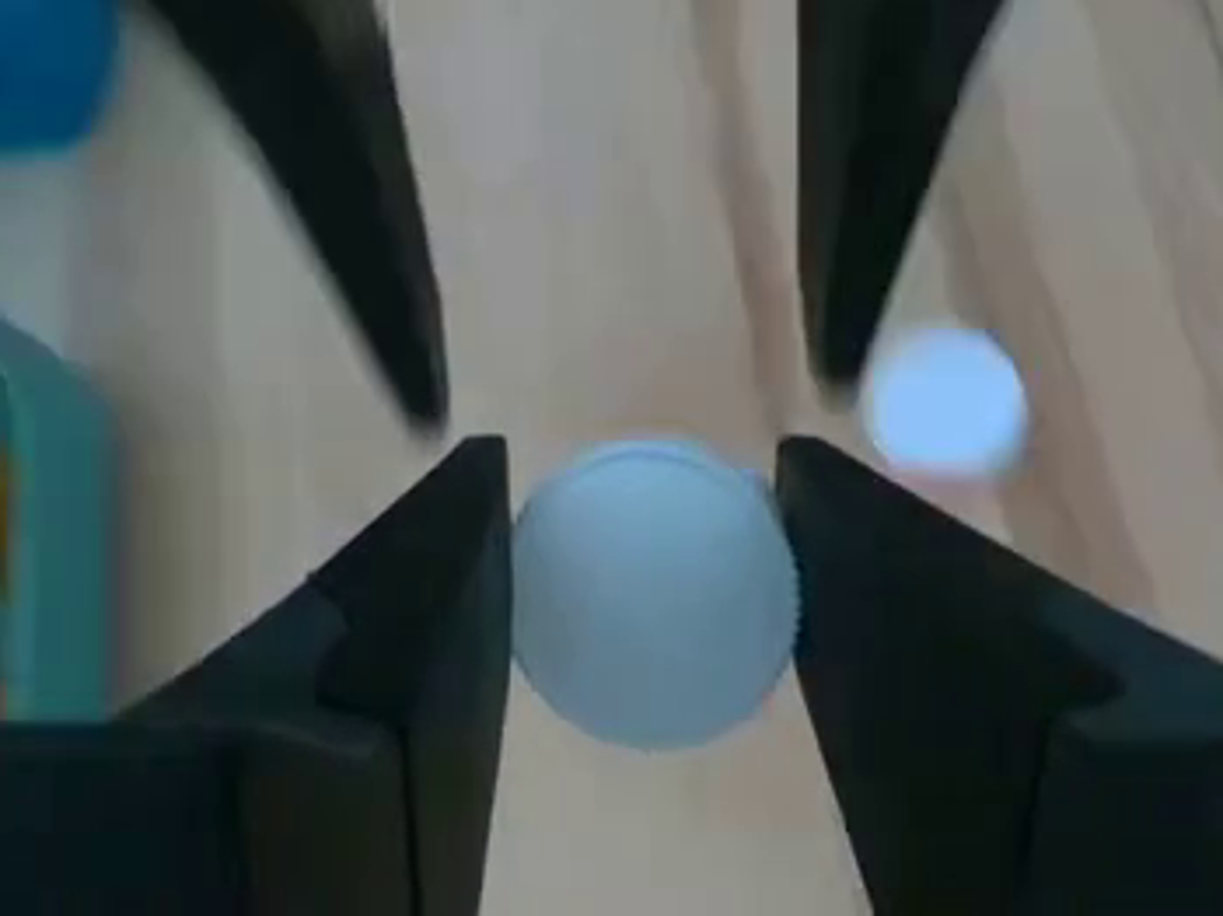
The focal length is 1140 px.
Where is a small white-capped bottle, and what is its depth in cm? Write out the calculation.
Pixel: (938, 400)
Endpoints: (933, 481), (959, 326)
Size in the image = √((959 − 933)² + (481 − 326)²) = 157 px
True size ≈ 2.8 cm
Distance from the camera = focal length × true size / size in the image = 1140 × 2.8 / 157 = 20.3 cm
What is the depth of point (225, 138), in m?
0.32
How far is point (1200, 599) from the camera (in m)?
0.23
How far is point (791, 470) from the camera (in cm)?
10.0
